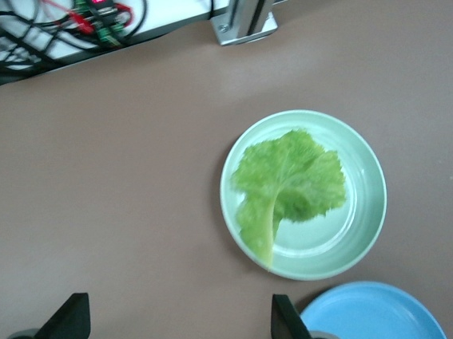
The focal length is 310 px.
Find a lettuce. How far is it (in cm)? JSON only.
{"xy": [290, 179], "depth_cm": 36.2}
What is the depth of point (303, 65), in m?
0.41
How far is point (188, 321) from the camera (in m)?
0.35
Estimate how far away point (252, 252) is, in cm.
34.2
